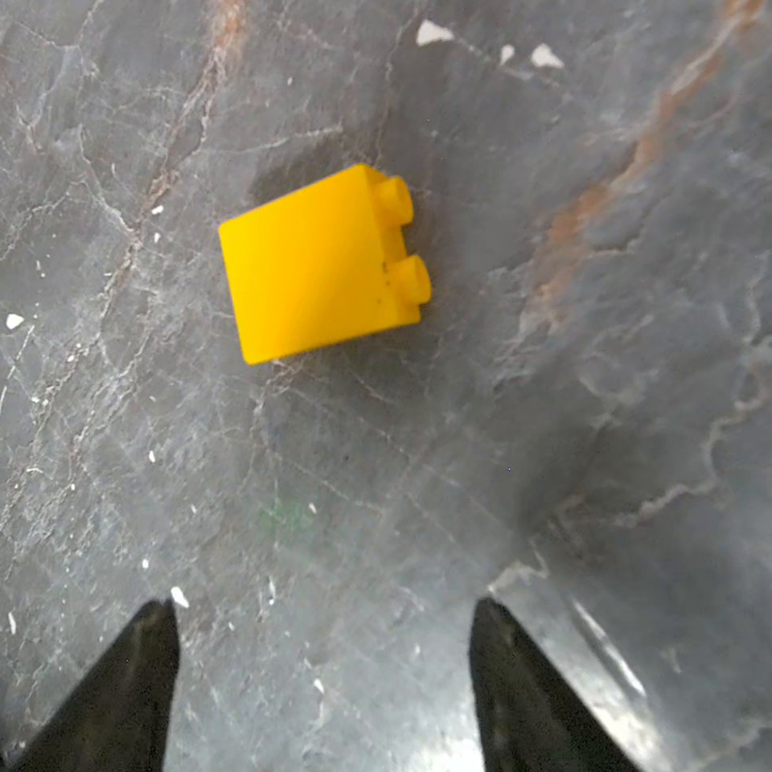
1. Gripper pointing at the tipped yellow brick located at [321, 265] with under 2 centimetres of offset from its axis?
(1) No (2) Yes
(1) No
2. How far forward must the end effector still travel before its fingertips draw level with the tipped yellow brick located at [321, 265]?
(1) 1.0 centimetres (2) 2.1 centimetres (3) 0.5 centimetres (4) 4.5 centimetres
(4) 4.5 centimetres
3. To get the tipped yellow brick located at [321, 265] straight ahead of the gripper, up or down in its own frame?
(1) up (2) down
(1) up
